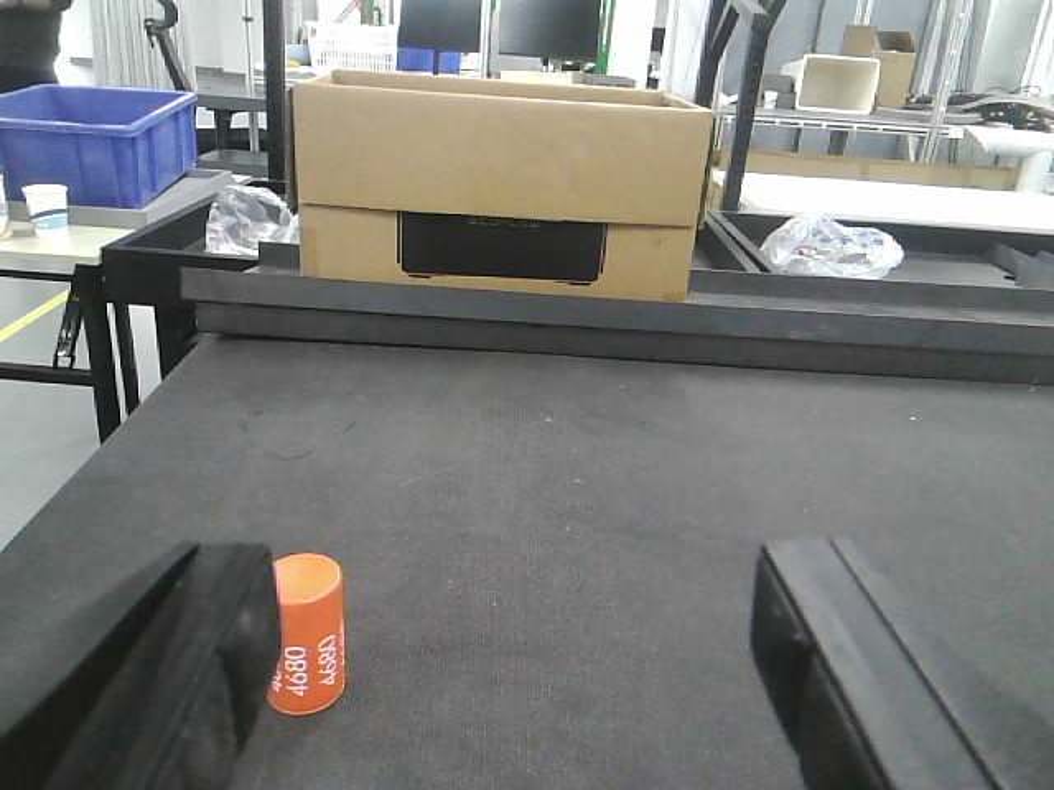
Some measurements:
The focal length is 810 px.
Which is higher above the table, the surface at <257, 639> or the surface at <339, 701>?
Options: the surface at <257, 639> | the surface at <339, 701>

the surface at <257, 639>

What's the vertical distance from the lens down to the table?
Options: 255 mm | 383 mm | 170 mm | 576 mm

383 mm

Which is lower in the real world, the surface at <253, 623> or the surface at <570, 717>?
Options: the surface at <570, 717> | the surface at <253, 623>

the surface at <570, 717>

